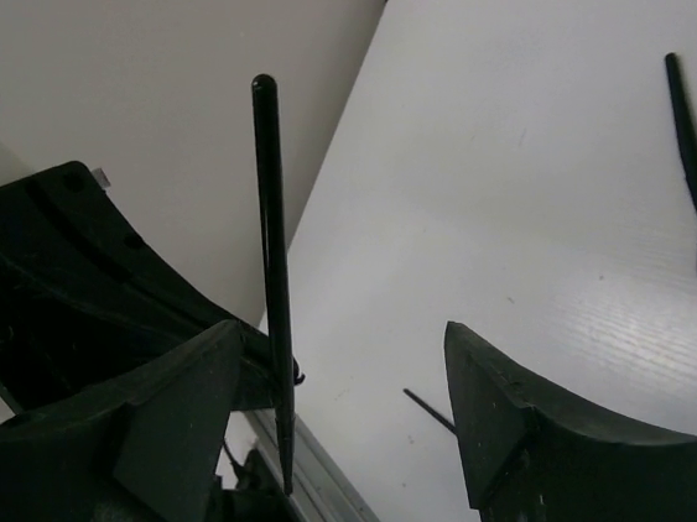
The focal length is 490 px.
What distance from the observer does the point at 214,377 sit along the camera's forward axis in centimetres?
12.2

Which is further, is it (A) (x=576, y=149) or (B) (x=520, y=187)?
(B) (x=520, y=187)

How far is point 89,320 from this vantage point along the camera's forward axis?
0.176m

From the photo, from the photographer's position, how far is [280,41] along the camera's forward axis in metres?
0.745

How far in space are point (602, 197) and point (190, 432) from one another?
0.353m

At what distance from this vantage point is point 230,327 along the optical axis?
0.139m

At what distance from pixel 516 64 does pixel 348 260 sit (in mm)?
292

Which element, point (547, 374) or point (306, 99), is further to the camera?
point (306, 99)

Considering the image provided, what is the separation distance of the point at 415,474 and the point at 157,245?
1.648 feet

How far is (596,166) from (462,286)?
0.497 feet

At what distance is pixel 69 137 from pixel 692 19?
2.260 ft

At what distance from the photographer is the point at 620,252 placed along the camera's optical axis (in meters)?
0.337

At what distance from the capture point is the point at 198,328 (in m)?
0.172

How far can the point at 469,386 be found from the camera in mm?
114

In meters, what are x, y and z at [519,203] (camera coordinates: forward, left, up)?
(0.424, -0.150, 0.051)

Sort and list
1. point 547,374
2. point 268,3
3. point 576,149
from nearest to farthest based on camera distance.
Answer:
point 547,374 → point 576,149 → point 268,3

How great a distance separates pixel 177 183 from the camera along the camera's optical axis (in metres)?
0.723

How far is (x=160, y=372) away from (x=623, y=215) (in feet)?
1.128

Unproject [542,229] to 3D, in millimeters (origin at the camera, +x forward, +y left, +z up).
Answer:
(396, -160, 26)

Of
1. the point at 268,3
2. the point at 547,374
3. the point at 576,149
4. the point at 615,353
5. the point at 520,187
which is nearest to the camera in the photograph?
the point at 615,353

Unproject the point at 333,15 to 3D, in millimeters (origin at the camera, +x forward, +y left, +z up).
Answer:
(772, 23, 388)

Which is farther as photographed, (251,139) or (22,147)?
(251,139)

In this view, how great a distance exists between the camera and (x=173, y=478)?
0.318 feet
